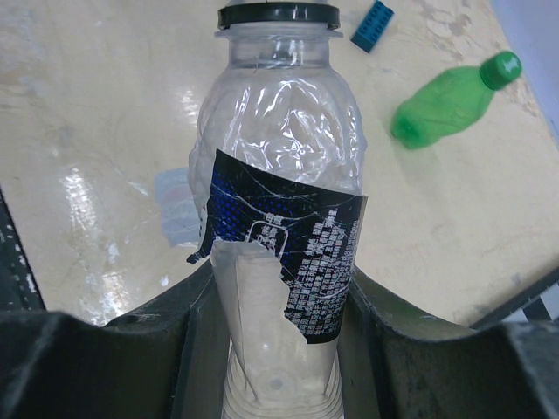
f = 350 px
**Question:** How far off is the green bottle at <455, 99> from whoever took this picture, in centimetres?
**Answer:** About 34.6 centimetres.

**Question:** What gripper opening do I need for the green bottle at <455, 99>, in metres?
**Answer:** About 0.062 metres.

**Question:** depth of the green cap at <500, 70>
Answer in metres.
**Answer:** About 0.304 metres.

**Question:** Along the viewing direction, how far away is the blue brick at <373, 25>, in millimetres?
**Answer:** About 447 millimetres.

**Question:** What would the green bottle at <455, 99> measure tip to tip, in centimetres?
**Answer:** About 15.4 centimetres.

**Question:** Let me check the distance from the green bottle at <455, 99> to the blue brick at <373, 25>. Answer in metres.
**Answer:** About 0.175 metres.

